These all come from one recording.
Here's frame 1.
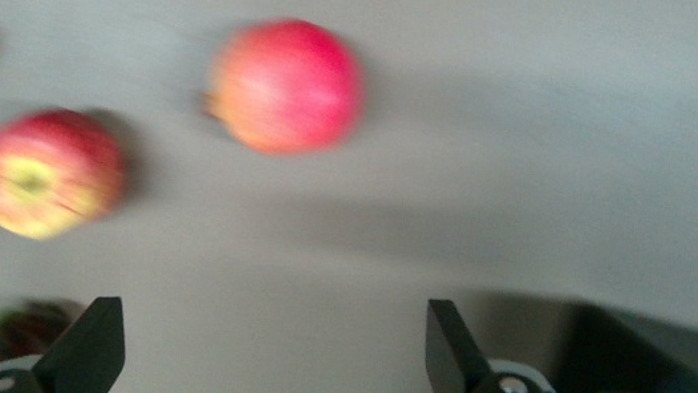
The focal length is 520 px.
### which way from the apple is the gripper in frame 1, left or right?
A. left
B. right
B

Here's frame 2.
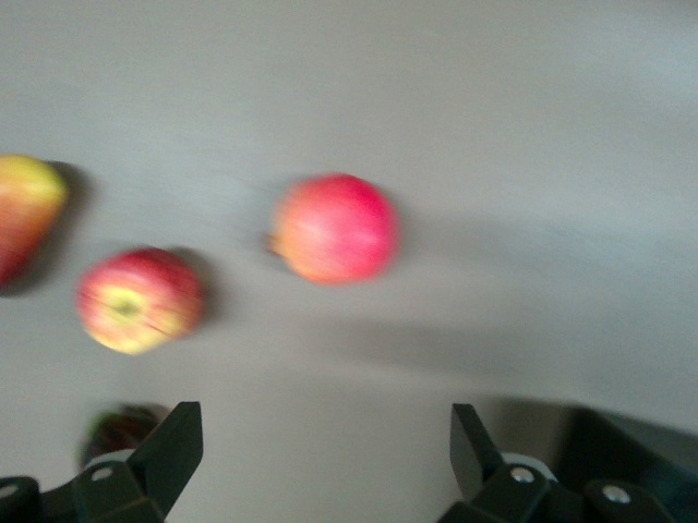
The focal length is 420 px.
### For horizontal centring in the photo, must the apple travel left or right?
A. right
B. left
A

